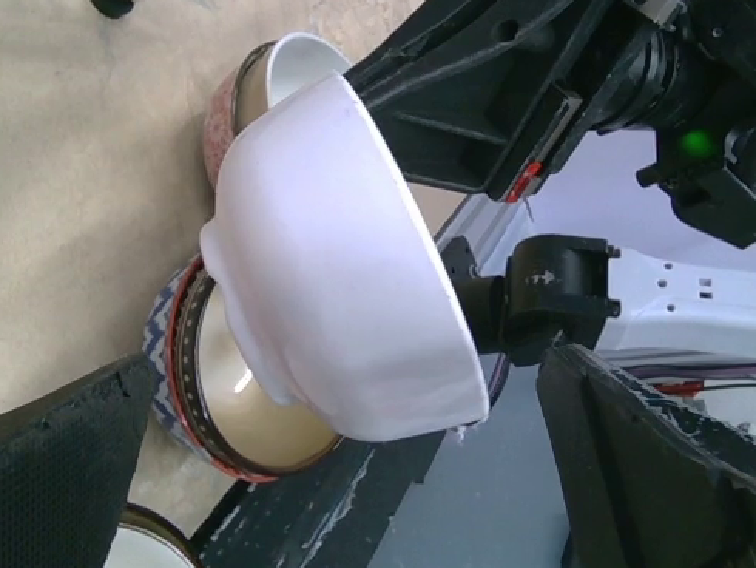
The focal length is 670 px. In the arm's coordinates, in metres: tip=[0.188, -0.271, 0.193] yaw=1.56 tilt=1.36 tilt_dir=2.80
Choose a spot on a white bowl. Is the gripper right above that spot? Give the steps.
White bowl: at (321, 256)
Spot straight below the gripper: (311, 366)
Offset right in the image ≈ -0.009 m
Offset up in the image ≈ 0.023 m
Image right, in the arm's axes = (cos(yaw), sin(yaw)) = (cos(1.56), sin(1.56)) = (0.011, 1.000)
Image up, in the arm's axes = (-sin(yaw), cos(yaw)) = (-1.000, 0.011)
Move = offset right × image right + offset up × image up = -0.009 × (0.011, 1.000) + 0.023 × (-1.000, 0.011) = (-0.023, -0.009) m
Goal = tip + move = (0.188, -0.271) + (-0.023, -0.009) = (0.165, -0.280) m
Distance to move = √((-0.023)² + (-0.009)²) = 0.025 m
Lined up (within 0.02 m)? 0.025 ≥ 0.02, so no
